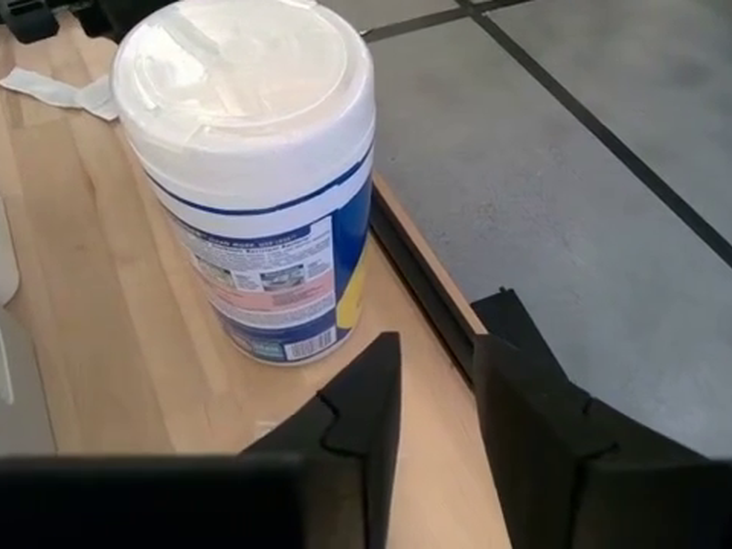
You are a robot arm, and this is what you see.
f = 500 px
The camera is separated from the blue label near column 270, row 279 by 25 cm.
The camera sees pixel column 715, row 436 at a depth of 118 cm.
The camera is separated from pixel column 536, row 314 by 134 cm.
From the viewpoint of this photo, pixel column 496, row 417 is 9 cm away.
The distance between the lens and pixel column 351, row 38 is 21 cm.
The z-distance from the camera to pixel column 354, row 281 is 31 cm.
In this photo, of pixel column 696, row 87 and pixel column 577, row 391, the one closer to the camera is pixel column 577, row 391.
The actual distance between the blue label near column 270, row 279 and pixel column 354, row 281 is close to 7 cm.
